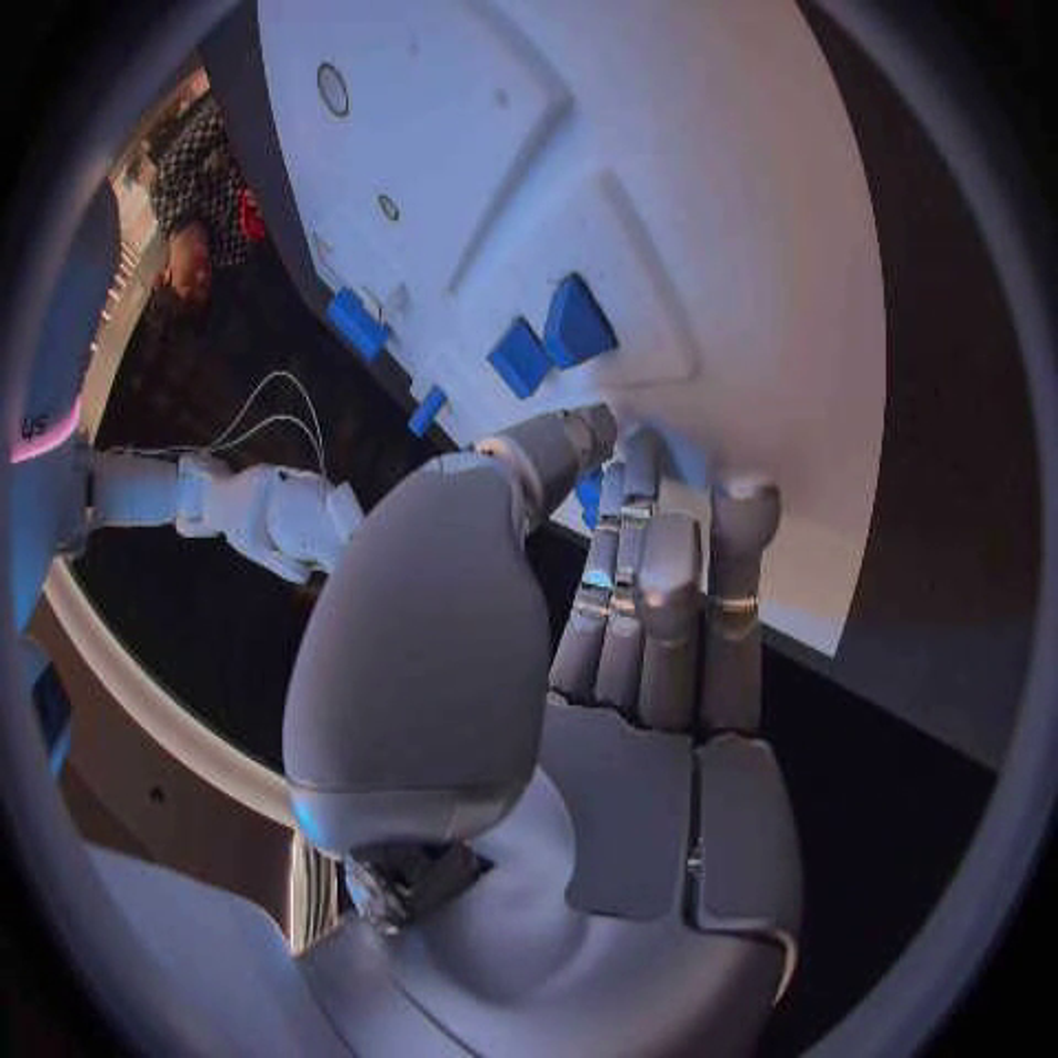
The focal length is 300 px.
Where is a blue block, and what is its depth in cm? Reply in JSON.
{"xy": [574, 331], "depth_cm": 7.7}
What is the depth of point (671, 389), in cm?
9.1
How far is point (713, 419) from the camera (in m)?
0.087
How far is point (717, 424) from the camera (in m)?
0.087
